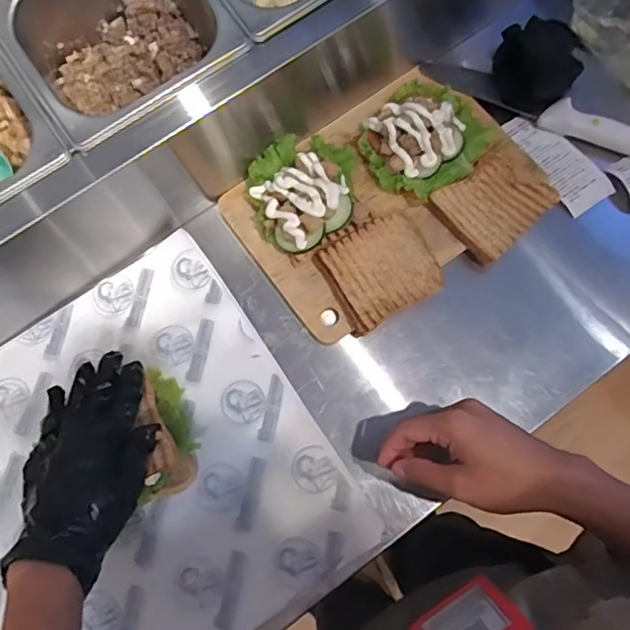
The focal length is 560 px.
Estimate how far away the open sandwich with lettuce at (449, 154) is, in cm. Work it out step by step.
Opposite edges: (379, 184), (467, 99)
Real size ≈ 12.6 cm
Size in pixels = √((467 - 379)² + (184 - 99)²) = 122 px
Depth = focal length · real size / size in pixels = 560 · 12.6 / 122 = 57.8 cm
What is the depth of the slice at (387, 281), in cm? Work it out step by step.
Opposite edges: (336, 292), (424, 240)
Real size ≈ 10.2 cm
Size in pixels = √((424 - 336)² + (292 - 240)²) = 102 px
Depth = focal length · real size / size in pixels = 560 · 10.2 / 102 = 56.0 cm
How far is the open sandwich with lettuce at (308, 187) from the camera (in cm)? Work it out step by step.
Opposite edges: (293, 135), (293, 255)
Real size ≈ 12.0 cm
Size in pixels = 255 - 135 = 120 px
Depth = focal length · real size / size in pixels = 560 · 12.0 / 120 = 56.0 cm
